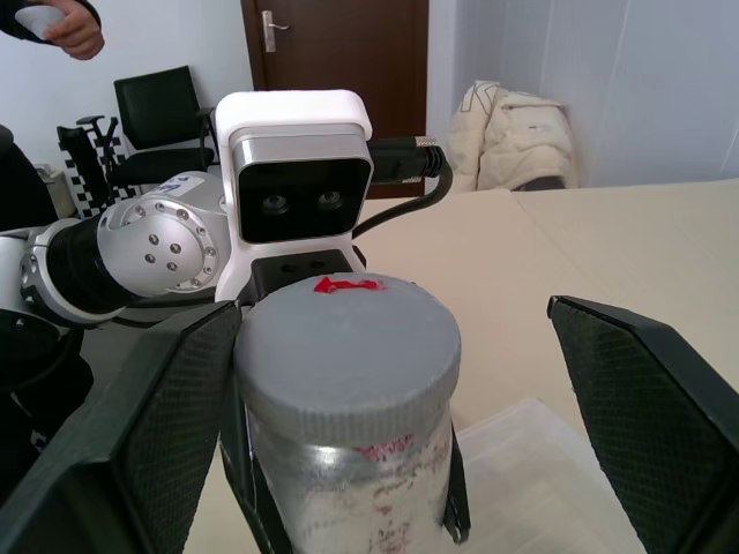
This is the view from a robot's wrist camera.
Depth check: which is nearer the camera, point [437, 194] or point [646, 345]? point [646, 345]
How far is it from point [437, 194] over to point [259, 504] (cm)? approx. 13.4 cm
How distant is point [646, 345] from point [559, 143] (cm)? approx. 112.8 cm
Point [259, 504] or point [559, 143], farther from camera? point [559, 143]
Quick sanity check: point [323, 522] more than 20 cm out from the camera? no
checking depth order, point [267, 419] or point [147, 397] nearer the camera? point [147, 397]
